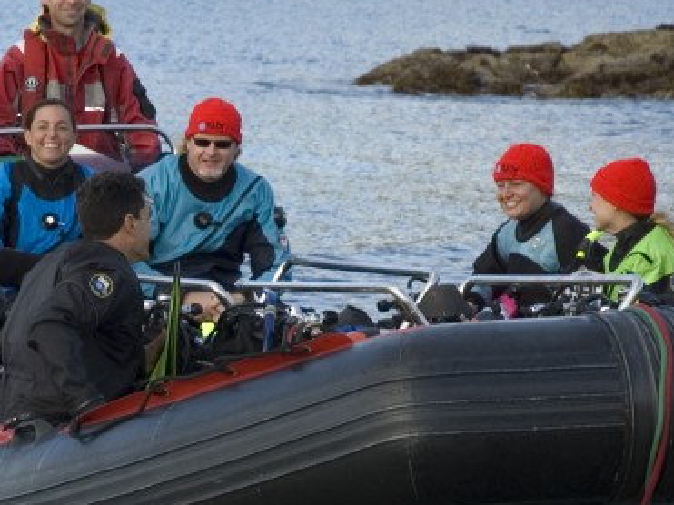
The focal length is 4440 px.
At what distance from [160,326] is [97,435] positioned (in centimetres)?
111

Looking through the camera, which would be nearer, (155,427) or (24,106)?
(155,427)

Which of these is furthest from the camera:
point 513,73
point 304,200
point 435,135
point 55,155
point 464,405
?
point 513,73

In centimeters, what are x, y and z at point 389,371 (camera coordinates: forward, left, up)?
(1342, -16, -36)

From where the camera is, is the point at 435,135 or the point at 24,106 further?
the point at 435,135

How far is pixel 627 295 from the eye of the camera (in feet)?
47.4

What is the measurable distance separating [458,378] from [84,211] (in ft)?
5.72

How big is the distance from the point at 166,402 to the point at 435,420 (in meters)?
1.45

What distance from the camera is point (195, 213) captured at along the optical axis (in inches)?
686

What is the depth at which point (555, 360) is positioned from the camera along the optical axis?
13.5 meters

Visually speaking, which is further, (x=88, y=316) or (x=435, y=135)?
(x=435, y=135)

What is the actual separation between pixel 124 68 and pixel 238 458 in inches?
281

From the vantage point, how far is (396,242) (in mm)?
35809

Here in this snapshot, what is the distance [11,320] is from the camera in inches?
599

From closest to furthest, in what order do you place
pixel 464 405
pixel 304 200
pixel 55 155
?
pixel 464 405
pixel 55 155
pixel 304 200

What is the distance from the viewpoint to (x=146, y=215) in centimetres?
1457

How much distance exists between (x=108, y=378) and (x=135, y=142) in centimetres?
656

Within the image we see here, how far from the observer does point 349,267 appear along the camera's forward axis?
1615cm

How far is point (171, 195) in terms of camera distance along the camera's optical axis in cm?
1744

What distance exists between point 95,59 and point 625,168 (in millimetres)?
4809

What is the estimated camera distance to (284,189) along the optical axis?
44.9 m

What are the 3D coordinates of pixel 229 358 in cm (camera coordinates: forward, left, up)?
(1450, 35, -35)

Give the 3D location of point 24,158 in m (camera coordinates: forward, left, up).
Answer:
(17.79, 1.25, 0.38)
